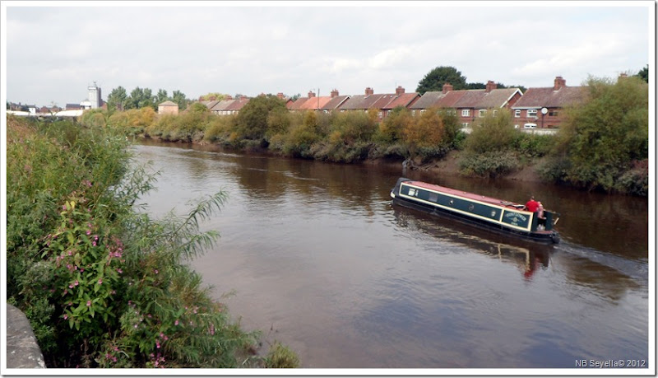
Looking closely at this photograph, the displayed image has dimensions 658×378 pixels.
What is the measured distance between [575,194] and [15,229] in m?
28.9

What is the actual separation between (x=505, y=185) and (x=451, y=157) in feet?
26.8

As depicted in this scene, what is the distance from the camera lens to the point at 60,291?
6914 millimetres

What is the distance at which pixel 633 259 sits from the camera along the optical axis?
16406 mm

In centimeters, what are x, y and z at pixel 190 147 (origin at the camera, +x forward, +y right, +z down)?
(5834, -1628, -483)

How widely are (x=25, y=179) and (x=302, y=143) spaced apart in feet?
130

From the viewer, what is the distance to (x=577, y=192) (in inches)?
1178

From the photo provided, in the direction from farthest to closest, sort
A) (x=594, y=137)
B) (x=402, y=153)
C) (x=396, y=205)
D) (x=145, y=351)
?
(x=402, y=153), (x=594, y=137), (x=396, y=205), (x=145, y=351)

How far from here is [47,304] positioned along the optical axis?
666 centimetres

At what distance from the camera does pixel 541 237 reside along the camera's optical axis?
18.1m

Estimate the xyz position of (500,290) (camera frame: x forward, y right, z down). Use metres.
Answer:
(13.87, 4.79, 2.82)

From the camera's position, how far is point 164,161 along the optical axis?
4106 cm

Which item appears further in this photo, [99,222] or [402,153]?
[402,153]

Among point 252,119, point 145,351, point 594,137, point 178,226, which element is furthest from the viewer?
point 252,119

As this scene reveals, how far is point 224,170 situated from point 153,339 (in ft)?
99.1

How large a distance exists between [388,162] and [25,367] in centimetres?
3910

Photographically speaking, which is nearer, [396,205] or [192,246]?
[192,246]

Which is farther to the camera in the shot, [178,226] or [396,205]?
[396,205]

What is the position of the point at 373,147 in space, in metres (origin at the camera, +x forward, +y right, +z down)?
(44.03, 3.97, -3.72)

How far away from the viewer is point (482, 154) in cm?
3672

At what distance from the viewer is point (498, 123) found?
36.8 meters

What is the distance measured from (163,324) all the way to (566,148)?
1216 inches

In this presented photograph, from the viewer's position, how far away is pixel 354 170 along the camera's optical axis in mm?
39812
